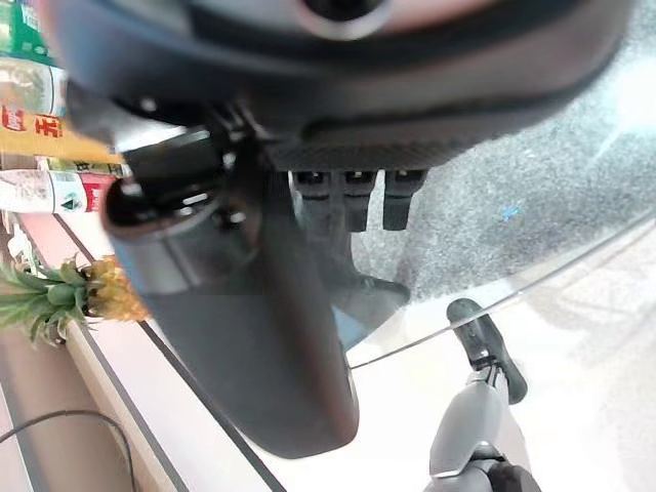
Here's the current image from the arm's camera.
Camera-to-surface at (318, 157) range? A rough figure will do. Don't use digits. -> Seven centimetres
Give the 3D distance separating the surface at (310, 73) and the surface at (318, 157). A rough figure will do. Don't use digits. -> Two centimetres
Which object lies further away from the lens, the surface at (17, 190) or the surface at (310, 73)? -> The surface at (17, 190)
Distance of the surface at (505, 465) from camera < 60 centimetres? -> Yep
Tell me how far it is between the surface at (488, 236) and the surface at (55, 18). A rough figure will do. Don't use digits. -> Fifty-eight centimetres
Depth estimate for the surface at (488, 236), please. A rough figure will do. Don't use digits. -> Fifty-three centimetres
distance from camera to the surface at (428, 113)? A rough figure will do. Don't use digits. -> Five centimetres
